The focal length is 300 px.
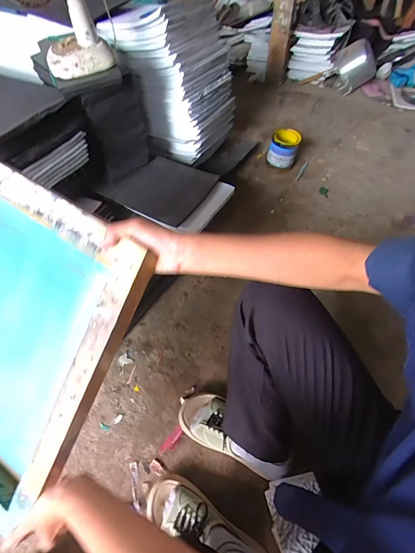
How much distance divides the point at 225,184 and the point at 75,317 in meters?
0.69

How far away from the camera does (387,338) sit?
73.6 cm

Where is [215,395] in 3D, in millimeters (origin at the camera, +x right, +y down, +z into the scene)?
(19, 272, 684)

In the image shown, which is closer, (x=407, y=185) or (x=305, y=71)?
(x=407, y=185)

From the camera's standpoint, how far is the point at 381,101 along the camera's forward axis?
70.97 inches

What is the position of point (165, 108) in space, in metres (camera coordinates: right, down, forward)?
(-0.142, -0.565, 1.011)

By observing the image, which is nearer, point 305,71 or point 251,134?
point 251,134

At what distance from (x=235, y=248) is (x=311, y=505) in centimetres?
34.5

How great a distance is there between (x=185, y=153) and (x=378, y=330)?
87.4cm

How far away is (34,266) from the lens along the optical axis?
0.46 metres

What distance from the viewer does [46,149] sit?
0.75m

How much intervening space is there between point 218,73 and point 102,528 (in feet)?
4.01

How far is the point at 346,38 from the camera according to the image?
179.7 centimetres

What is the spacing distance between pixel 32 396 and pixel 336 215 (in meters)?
1.05

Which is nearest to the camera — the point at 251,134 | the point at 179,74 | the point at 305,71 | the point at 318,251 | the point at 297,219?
the point at 318,251

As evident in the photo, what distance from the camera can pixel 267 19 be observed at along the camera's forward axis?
1.66 m

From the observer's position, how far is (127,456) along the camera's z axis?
644 millimetres

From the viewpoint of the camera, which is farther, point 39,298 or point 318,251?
point 39,298

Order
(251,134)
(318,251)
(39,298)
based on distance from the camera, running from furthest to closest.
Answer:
(251,134) → (39,298) → (318,251)

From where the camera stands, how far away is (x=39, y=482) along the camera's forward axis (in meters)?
0.41

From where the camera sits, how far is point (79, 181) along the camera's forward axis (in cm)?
90.6

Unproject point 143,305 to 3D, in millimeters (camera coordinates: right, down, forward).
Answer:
(-177, 81, 836)

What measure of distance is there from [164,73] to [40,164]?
486 millimetres
